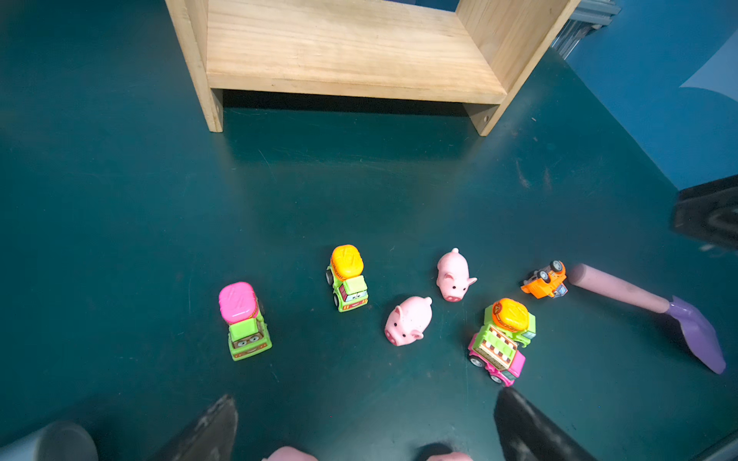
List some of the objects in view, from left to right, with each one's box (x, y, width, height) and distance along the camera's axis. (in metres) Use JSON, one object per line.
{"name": "wooden shelf", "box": [206, 0, 301, 104], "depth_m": 0.335}
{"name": "green toy truck", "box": [219, 282, 53, 79], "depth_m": 0.193}
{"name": "green toy truck", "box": [326, 245, 42, 67], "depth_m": 0.227}
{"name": "pink toy pig", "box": [385, 296, 47, 50], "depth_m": 0.227}
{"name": "pink toy pig", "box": [437, 248, 40, 54], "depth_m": 0.259}
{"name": "pink toy truck", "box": [468, 324, 57, 62], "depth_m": 0.228}
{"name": "green toy truck", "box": [484, 298, 52, 50], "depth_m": 0.241}
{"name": "orange toy car", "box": [521, 260, 47, 39], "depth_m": 0.286}

